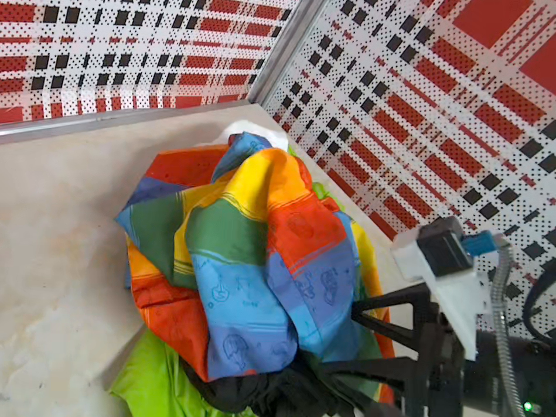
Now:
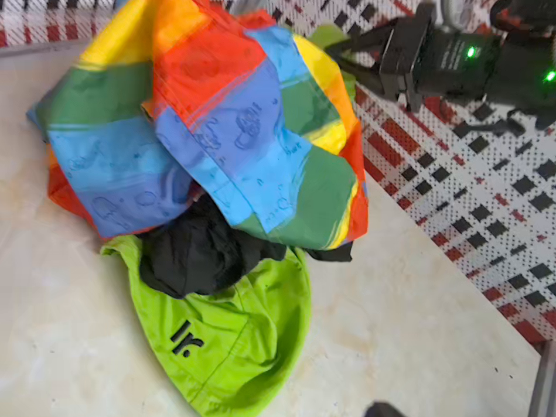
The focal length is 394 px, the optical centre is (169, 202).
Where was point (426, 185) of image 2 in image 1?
hidden
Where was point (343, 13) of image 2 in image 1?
[357, 90]
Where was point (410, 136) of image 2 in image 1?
[424, 201]
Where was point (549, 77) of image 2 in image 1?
moved
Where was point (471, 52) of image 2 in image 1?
moved
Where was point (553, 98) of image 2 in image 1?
moved
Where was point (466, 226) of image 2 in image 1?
hidden
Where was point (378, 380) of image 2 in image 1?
out of view
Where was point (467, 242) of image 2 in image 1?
hidden
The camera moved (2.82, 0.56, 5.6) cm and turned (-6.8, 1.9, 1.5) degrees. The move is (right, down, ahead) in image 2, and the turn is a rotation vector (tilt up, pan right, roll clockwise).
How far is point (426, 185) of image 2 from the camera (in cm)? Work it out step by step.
In image 1: hidden, so can't triangulate
Depth by eye ≈ 66.3 cm
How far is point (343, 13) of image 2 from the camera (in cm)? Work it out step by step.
In image 1: (357, 90)
Lens distortion: small, but non-square pixels can throw off triangulation
Depth by eye ≈ 67.3 cm
